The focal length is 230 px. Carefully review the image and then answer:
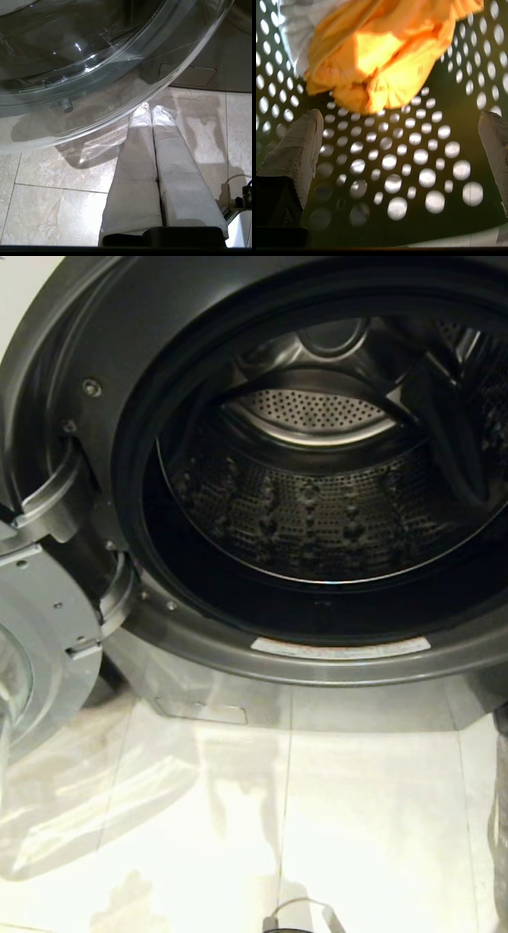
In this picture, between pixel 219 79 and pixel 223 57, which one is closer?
pixel 223 57

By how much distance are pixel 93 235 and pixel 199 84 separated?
0.594m

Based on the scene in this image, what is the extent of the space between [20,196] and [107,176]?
0.275 meters

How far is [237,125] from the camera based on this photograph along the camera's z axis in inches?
30.92

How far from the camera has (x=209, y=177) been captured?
2.384 feet

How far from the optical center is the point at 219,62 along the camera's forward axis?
2.142 feet

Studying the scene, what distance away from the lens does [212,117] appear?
0.794m

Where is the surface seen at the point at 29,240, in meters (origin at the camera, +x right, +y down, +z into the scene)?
(-0.287, 0.338, 0.665)

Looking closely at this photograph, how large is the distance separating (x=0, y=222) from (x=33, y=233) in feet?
0.350

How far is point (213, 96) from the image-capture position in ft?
2.689

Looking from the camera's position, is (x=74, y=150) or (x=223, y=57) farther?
(x=74, y=150)

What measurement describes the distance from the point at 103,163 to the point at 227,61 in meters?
0.486

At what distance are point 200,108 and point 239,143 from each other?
0.579 ft

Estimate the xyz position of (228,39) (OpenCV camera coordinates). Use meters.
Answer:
(0.256, -0.215, 0.564)

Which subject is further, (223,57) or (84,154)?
(84,154)

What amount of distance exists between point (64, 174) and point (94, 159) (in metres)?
0.109

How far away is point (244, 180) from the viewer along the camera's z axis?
0.726m

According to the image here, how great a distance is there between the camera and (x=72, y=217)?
0.688 metres

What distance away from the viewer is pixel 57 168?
735mm

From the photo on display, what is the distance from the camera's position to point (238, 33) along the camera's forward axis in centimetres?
53.8

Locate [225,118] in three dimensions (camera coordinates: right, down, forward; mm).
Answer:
(349, -25, 793)
